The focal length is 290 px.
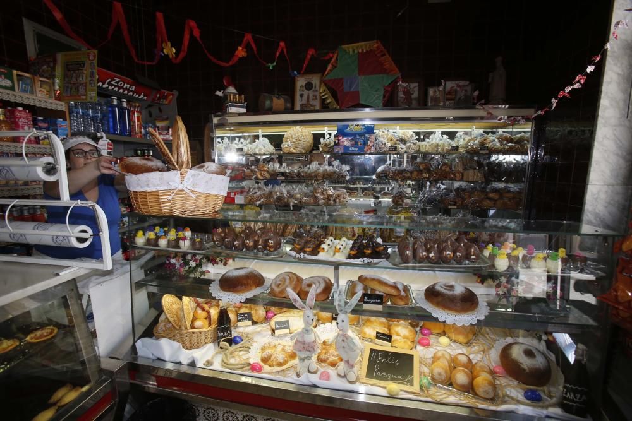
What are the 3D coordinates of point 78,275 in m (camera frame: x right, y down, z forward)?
(-1.22, 0.33, 1.47)

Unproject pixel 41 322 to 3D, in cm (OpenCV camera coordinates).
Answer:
(-141, 58, 148)

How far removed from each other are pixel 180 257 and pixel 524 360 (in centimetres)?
231

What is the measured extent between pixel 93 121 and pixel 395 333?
15.1ft

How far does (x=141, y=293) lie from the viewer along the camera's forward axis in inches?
80.7

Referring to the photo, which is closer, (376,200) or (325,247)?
(325,247)

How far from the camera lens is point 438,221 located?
5.87 ft

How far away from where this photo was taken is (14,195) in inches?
119

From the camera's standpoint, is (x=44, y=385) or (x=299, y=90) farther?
(x=299, y=90)

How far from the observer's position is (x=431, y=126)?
13.3 ft

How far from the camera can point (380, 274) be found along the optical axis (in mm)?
1982

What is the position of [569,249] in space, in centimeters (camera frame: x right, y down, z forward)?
(142, 22, 161)

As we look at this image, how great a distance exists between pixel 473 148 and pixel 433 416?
3306 mm

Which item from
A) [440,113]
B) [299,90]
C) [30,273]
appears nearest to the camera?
[30,273]

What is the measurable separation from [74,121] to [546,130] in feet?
19.8

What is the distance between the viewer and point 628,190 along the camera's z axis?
7.04 ft

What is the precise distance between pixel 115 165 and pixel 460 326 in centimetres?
258

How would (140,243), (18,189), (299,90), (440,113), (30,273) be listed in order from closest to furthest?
(30,273), (140,243), (18,189), (440,113), (299,90)

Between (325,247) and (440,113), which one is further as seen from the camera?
(440,113)

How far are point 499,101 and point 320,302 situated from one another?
13.4 ft

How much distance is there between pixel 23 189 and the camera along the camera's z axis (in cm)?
298

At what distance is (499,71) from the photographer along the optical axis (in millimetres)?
4117

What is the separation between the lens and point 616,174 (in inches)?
94.0
